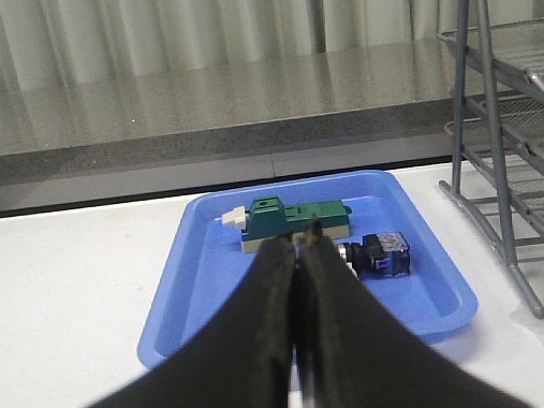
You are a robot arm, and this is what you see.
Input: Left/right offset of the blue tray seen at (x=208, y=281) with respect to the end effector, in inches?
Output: Left by 3.1 inches.
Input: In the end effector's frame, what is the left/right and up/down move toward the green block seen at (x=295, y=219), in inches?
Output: Right by 0.3 inches, down by 7.5 inches.
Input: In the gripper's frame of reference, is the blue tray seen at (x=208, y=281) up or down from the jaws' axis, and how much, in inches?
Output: Down by 9.1 inches.
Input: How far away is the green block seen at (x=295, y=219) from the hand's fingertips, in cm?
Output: 44.5 centimeters.
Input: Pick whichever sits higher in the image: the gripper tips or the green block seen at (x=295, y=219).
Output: The green block seen at (x=295, y=219).
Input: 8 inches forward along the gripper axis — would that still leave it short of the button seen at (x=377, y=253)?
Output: Yes.
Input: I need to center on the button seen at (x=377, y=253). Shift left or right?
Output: Right.
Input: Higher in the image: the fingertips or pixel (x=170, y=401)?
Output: The fingertips.
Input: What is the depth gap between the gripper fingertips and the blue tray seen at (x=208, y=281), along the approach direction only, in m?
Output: 0.348 meters.
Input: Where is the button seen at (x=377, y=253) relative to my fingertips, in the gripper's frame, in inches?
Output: Right by 3.2 inches, down by 7.2 inches, forward by 12.6 inches.
